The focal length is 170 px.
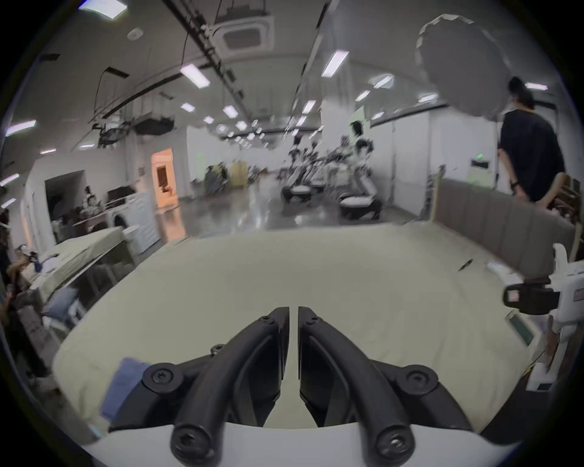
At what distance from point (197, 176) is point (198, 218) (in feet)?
13.263

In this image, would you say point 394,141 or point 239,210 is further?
point 239,210

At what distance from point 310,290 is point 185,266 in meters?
0.575

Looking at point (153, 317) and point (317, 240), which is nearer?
point (153, 317)

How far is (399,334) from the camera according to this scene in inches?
12.78

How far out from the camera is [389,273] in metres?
0.567

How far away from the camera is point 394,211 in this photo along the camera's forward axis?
3002mm

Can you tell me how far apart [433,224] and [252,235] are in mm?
1277

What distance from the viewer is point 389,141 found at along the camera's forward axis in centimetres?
289.5

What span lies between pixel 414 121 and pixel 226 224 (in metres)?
3.820

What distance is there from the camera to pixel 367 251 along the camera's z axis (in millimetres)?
743

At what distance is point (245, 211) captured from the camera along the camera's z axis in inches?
150.61

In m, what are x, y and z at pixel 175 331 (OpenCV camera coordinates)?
(-0.322, 0.268, 0.357)

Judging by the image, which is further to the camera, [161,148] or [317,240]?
[161,148]

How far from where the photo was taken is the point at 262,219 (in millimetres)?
3048

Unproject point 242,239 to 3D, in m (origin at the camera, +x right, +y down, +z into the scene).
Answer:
(-0.284, 0.030, 0.956)

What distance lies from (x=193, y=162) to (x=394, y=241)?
7787 mm

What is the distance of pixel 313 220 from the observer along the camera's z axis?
2.800m

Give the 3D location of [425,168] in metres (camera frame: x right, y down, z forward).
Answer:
(2.114, -1.045, 2.077)

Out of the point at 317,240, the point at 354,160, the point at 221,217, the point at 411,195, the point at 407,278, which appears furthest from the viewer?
the point at 221,217

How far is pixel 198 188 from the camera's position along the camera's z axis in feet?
20.449

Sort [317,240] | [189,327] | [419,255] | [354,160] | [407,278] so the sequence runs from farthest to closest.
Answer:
[354,160], [317,240], [419,255], [407,278], [189,327]

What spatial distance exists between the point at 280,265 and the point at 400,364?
21.11 inches
